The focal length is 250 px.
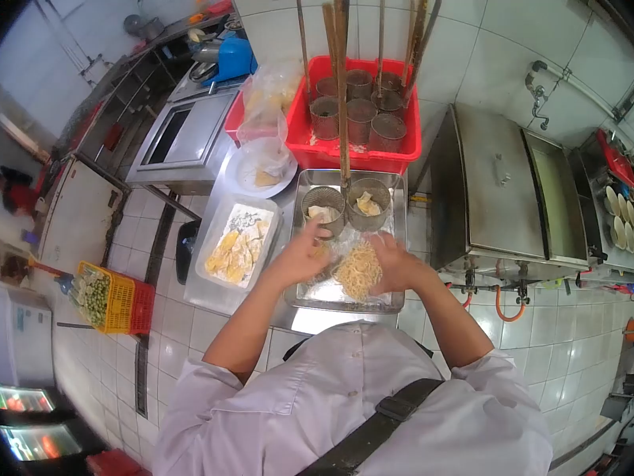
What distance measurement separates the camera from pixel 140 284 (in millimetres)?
1416

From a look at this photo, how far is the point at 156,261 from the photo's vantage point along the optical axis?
65.24 inches

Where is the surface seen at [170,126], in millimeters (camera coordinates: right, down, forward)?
(-691, -521, 906)

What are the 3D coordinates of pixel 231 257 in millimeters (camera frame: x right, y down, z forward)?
(-225, 51, 614)

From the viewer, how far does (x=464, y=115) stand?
699mm

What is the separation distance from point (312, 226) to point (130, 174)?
0.94 metres

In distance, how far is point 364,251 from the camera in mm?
518

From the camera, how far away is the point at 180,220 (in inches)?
65.18

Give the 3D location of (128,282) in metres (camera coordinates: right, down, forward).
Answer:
(-1.316, 0.311, 1.304)

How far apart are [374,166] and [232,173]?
42.3 cm

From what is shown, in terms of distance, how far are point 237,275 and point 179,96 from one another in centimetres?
101.8

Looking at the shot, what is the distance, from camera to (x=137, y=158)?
2.787 ft

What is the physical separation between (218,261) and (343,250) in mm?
326

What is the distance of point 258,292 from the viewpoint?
1.270 feet

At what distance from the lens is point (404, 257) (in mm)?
419

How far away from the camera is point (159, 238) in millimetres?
1713
